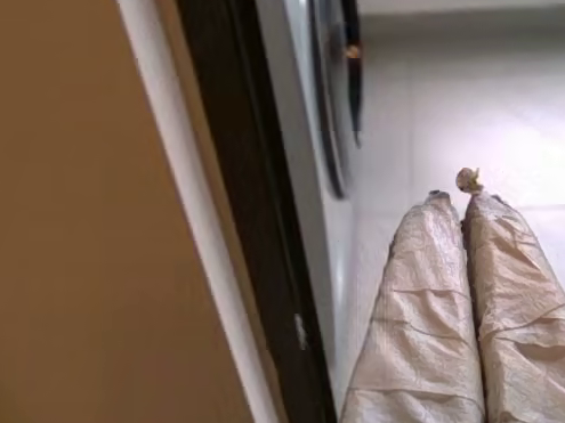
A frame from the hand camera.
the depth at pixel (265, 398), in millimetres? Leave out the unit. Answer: 729
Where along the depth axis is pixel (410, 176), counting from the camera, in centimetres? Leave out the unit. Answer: 168.7
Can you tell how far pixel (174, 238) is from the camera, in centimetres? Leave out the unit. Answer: 54.9
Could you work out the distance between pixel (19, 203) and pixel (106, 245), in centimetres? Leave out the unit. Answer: 6.4
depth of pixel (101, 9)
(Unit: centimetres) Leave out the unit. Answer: 45.0
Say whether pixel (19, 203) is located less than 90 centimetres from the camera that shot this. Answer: Yes
